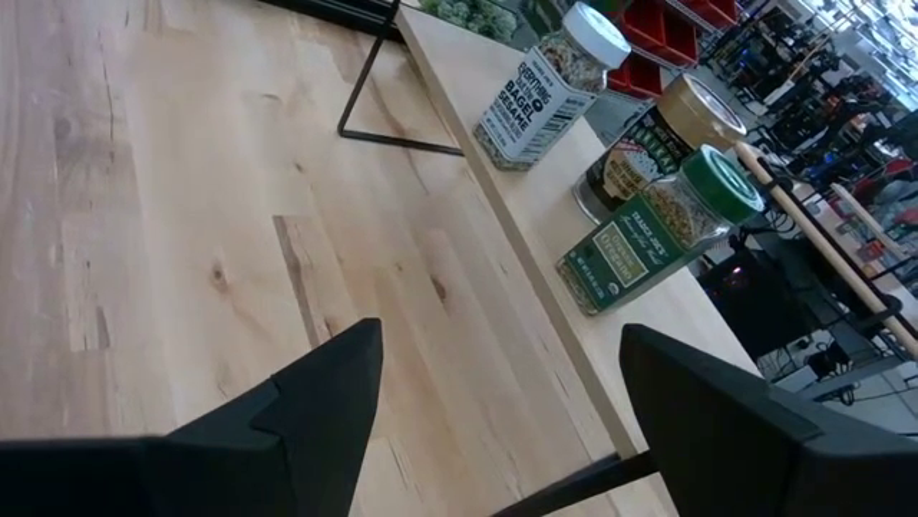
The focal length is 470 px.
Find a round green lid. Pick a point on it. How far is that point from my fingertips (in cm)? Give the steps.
Where the fingertips would meet: at (505, 341), depth ≈ 10.9 cm
Round green lid: at (727, 193), depth ≈ 22.2 cm
Ahead = object depth - fingertip depth = 22.2 - 10.9 = 11.3 cm
Right of the fingertips ≈ 11.8 cm
Down from the fingertips ≈ -5.2 cm
Total distance = √(ahead² + right² + down²) = √(11.3² + 11.8² + (-5.2)²) = 17.1 cm
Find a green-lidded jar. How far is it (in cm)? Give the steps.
Pixel: (683, 213)
Edges: (573, 292), (739, 172)
Size in pixels = √((739 - 573)² + (292 - 172)²) = 205 px
Physical size ≈ 10.9 cm
Distance from the camera = focal length × physical size / size in pixels = 470 × 10.9 / 205 = 25.0 cm
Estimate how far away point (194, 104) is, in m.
0.411
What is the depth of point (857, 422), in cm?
6.4
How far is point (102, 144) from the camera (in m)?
0.341
